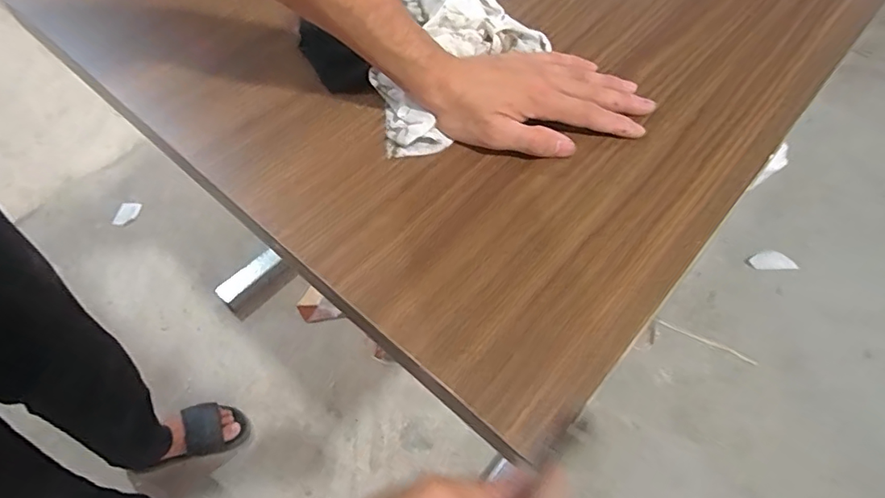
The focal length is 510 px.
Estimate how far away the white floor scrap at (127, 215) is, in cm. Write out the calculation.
Opposite edges: (112, 224), (142, 204)
True size ≈ 10.4 cm
Apparent size = √((142 − 112)² + (224 − 204)²) = 36 px
Distance = focal length × true size / apparent size = 510 × 10.4 / 36 = 147.3 cm
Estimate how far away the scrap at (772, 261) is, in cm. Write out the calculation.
Opposite edges: (746, 261), (794, 261)
True size ≈ 12.6 cm
Apparent size = 794 − 746 = 48 px
Distance = focal length × true size / apparent size = 510 × 12.6 / 48 = 133.9 cm
